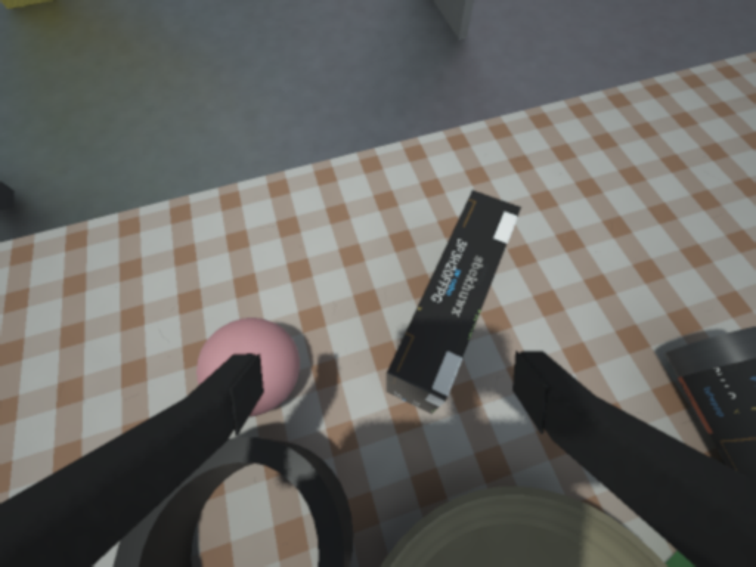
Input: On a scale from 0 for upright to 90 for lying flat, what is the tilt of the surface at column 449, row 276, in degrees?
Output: 90 degrees
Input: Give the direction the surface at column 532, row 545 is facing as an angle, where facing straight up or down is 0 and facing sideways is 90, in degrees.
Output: 0 degrees
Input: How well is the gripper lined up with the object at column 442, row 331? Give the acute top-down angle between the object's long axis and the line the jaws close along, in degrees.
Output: 64 degrees
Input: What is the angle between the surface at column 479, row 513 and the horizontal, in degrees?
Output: 38 degrees
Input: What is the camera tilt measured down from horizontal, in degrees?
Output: 65 degrees
